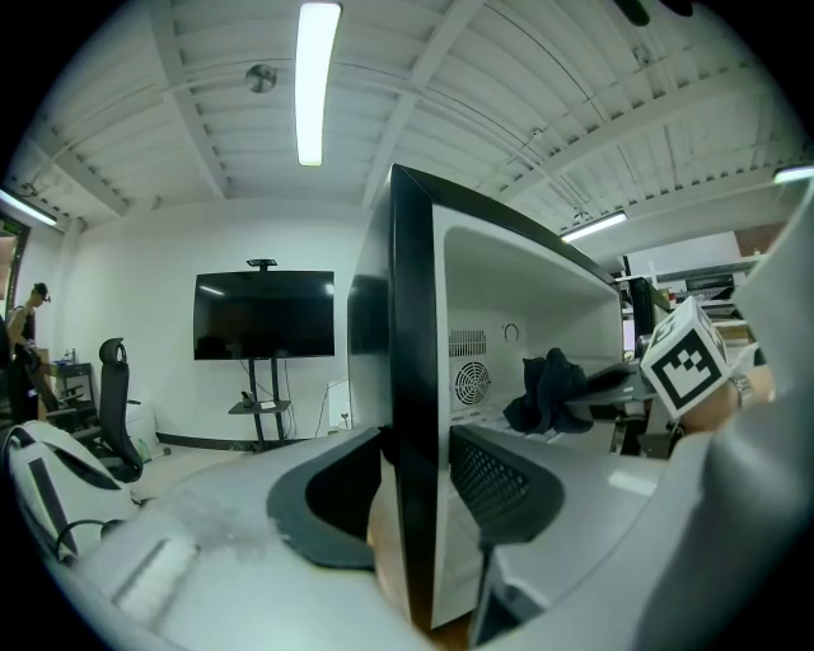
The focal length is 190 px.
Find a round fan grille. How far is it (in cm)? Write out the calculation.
Position in the image: (473, 376)
Opposite edges: (472, 361), (472, 403)
Apparent span = 403 − 361 = 42 px
True span ≈ 7.9 cm
Depth = focal length × true span / apparent span = 190 × 7.9 / 42 = 35.7 cm
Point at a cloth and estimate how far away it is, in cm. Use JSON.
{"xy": [552, 378], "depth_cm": 21.7}
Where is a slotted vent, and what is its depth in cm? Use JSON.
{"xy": [464, 342], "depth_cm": 34.7}
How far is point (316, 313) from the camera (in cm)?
146.4
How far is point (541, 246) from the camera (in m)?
0.13
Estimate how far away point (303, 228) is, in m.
1.80
